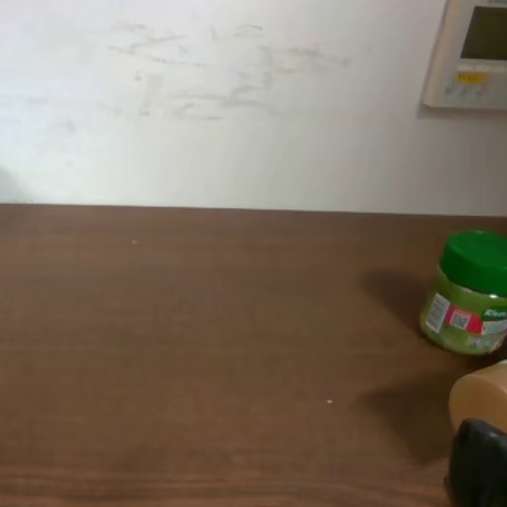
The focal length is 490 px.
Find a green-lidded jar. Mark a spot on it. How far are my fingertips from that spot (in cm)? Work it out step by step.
Where the fingertips would meet: at (196, 445), depth ≈ 9.5 cm
Green-lidded jar: at (489, 266), depth ≈ 35.1 cm
Forward = object depth - fingertip depth = 35.1 - 9.5 = 25.6 cm
Right of the fingertips ≈ 21.1 cm
Down from the fingertips ≈ -3.4 cm
Distance = √(forward² + right² + down²) = √(25.6² + 21.1² + (-3.4)²) = 33.3 cm
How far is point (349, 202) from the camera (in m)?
0.642
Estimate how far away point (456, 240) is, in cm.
38.1
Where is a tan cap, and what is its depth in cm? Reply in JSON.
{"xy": [501, 396], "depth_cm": 24.4}
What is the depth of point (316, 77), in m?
0.561
